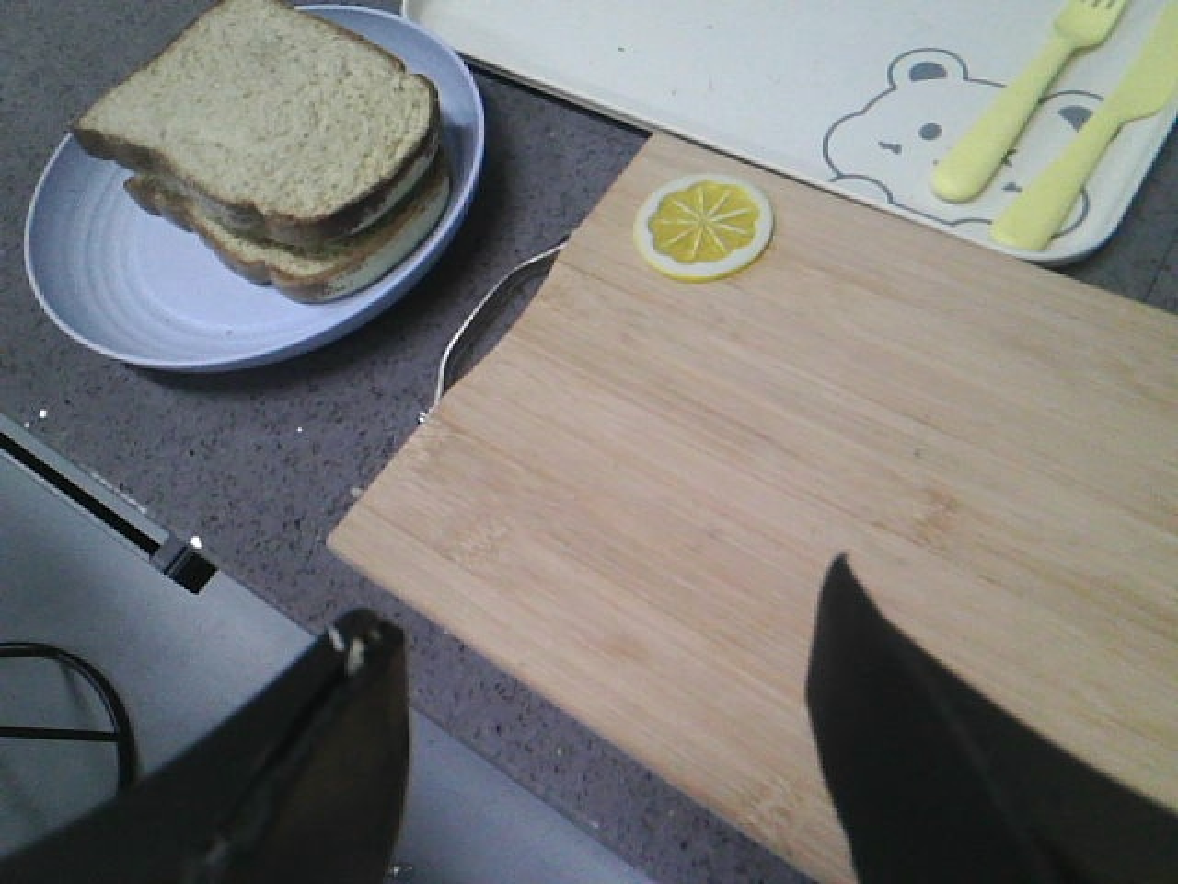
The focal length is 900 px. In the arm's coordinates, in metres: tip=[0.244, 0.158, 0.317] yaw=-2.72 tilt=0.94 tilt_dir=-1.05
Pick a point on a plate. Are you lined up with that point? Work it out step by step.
Plate: pixel (129, 284)
Going straight down, the gripper lands at: (699, 875)
Gap right in the picture ≈ -0.256 m
Gap up in the picture ≈ 0.263 m
Picture right, in the arm's axes = (cos(yaw), sin(yaw)) = (cos(-2.72), sin(-2.72)) = (-0.912, -0.409)
Picture up, in the arm's axes = (-sin(yaw), cos(yaw)) = (0.409, -0.912)
Move = gap right × picture right + gap up × picture up = -0.256 × (-0.912, -0.409) + 0.263 × (0.409, -0.912) = (0.341, -0.135) m
New position = tip + move = (0.244, 0.158) + (0.341, -0.135) = (0.585, 0.023) m
Length of the move = √(0.341² + (-0.135)²) = 0.367 m
Lined up (within 0.02 m)? 0.367 ≥ 0.02, so no
